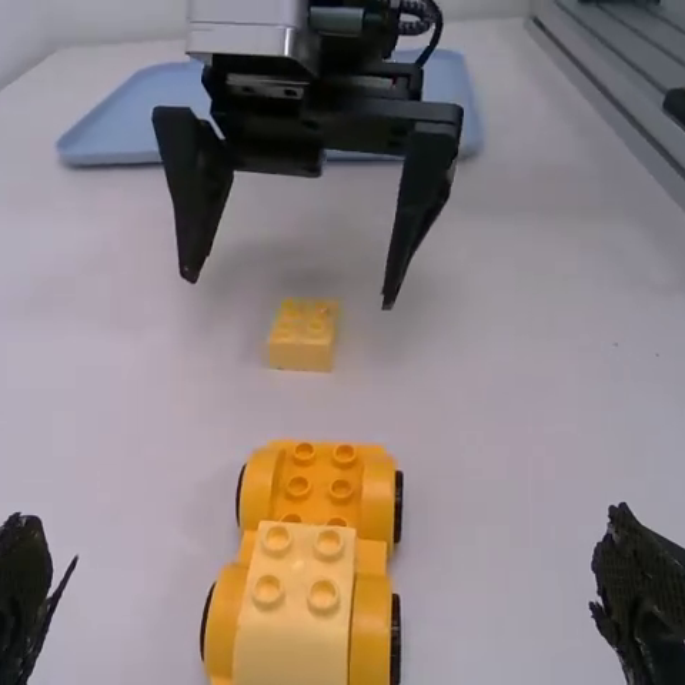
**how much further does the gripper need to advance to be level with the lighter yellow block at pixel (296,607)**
40 millimetres

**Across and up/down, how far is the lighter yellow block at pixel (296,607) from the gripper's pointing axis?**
left: 6 millimetres and down: 64 millimetres

